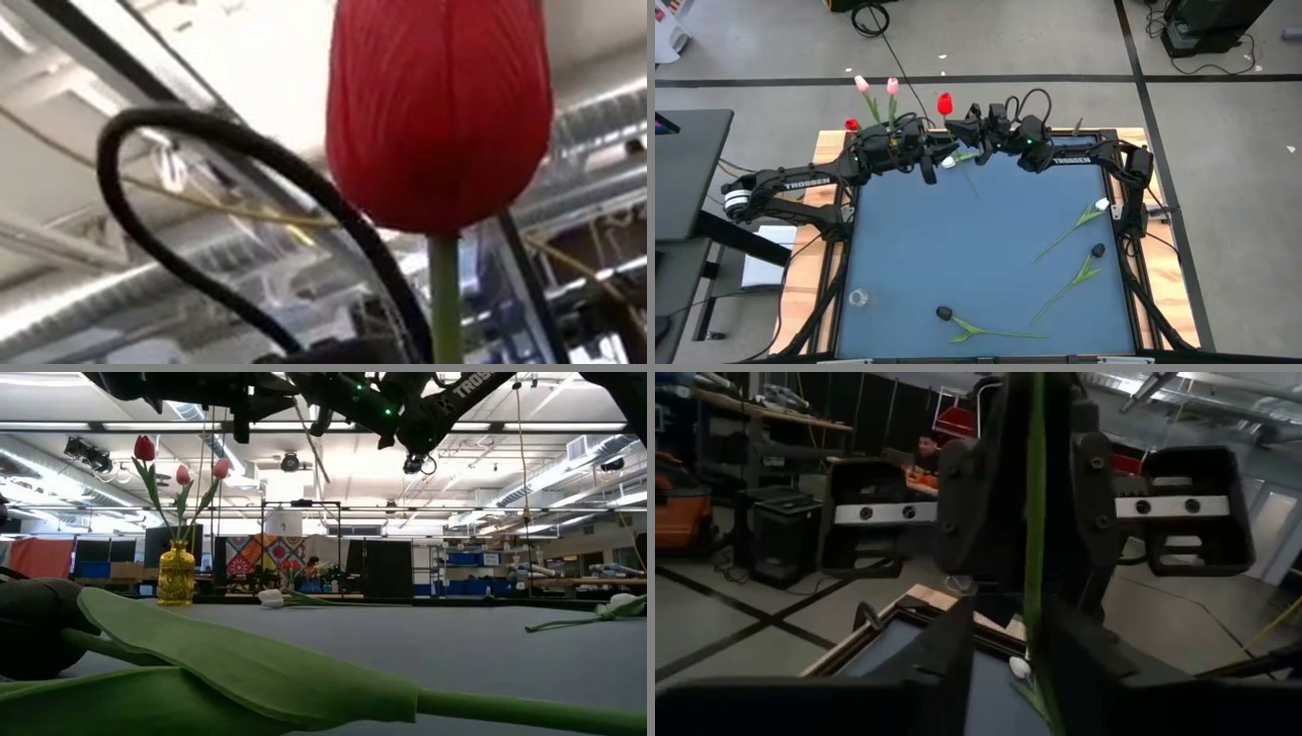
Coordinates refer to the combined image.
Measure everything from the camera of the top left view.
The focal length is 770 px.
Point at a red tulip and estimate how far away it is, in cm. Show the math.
Pixel: (440, 60)
Edges: (329, 67), (549, 67)
Span in the image = 549 - 329 = 220 px
Actual span ≈ 3.1 cm
Depth = focal length * actual span / span in the image = 770 * 3.1 / 220 = 10.8 cm
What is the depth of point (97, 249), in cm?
462.5
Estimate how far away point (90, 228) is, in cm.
459.4
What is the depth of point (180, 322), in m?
5.64
